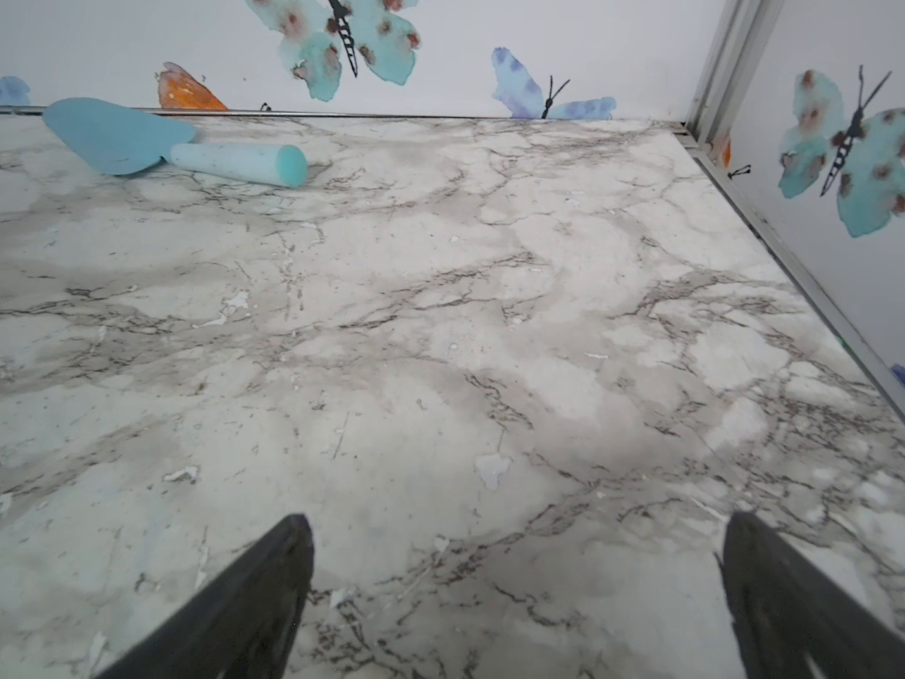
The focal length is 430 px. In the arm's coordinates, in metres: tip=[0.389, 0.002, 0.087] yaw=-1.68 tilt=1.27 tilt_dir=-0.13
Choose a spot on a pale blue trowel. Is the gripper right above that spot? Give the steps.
Pale blue trowel: at (159, 144)
Going straight down, the gripper lands at: (490, 624)
Gap right in the picture ≈ -0.256 m
Gap up in the picture ≈ 0.261 m
Picture right, in the arm's axes = (cos(yaw), sin(yaw)) = (cos(-1.68), sin(-1.68)) = (-0.109, -0.994)
Picture up, in the arm's axes = (-sin(yaw), cos(yaw)) = (0.994, -0.109)
Move = gap right · picture right + gap up · picture up = -0.256 · (-0.109, -0.994) + 0.261 · (0.994, -0.109) = (0.287, 0.226) m
New position = tip + move = (0.389, 0.002) + (0.287, 0.226) = (0.676, 0.228) m
Distance to move = √(0.287² + 0.226²) = 0.365 m
Lined up (within 0.02 m)? 0.365 ≥ 0.02, so no
